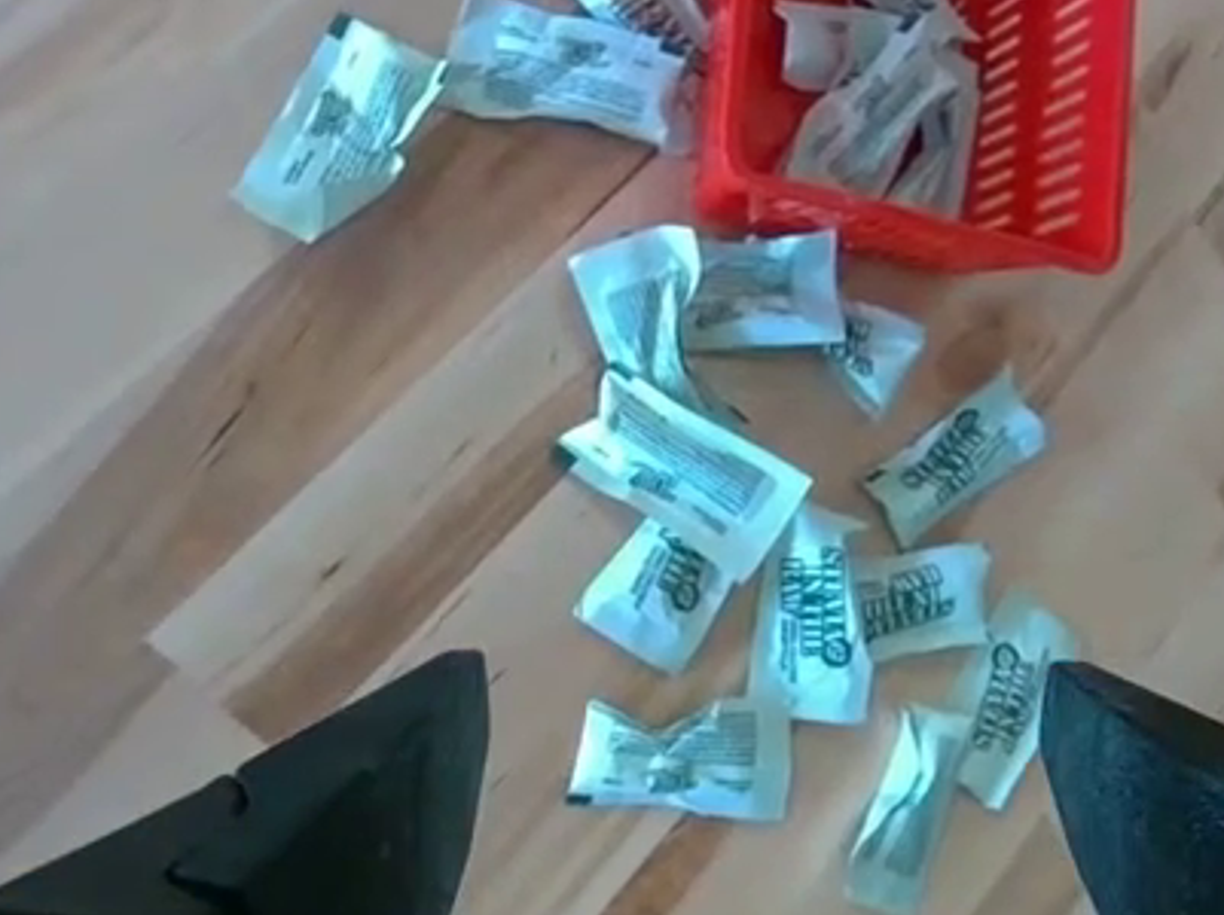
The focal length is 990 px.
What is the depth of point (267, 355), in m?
0.240
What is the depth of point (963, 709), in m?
0.300
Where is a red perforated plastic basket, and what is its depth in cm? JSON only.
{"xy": [1072, 221], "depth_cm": 26.8}
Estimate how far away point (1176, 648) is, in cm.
33.3
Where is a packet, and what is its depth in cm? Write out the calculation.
Position in the image: (984, 437)
Opposite edges: (930, 428), (978, 491)
Apparent size = sqrt((978 - 930)^2 + (491 - 428)^2) = 79 px
Real size ≈ 2.5 cm
Distance from the camera = focal length * real size / apparent size = 990 * 2.5 / 79 = 31.3 cm
